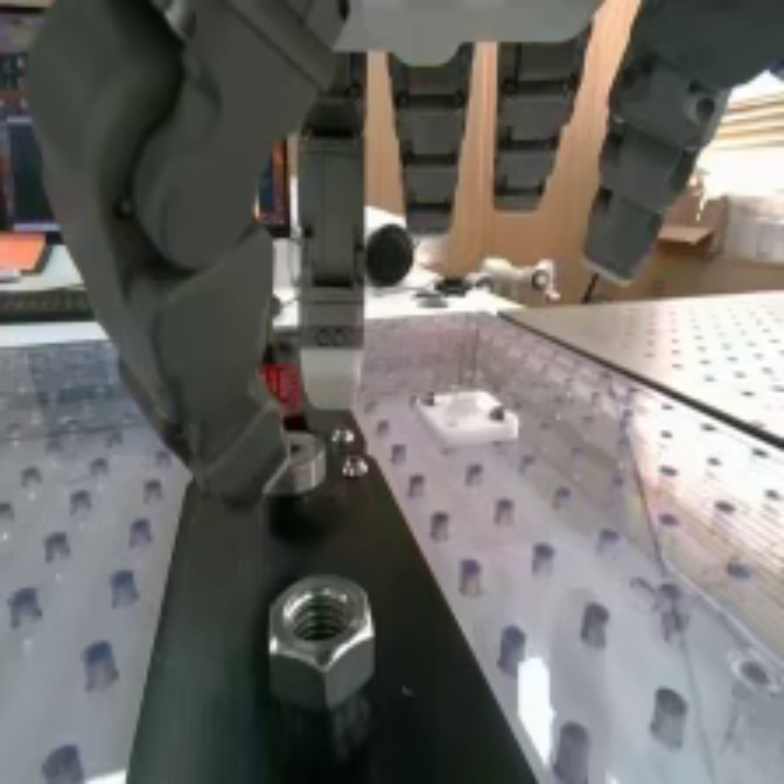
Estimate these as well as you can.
Check whether the hex nut at (327, 656) measures more than 3 cm from side to side. Write 1 for yes and 0 for no.
0

Please tell me the depth of the hex nut at (327, 656) as seen from the camera. Answer in a sentence.
The hex nut at (327, 656) appears at a camera distance of 7.9 cm.

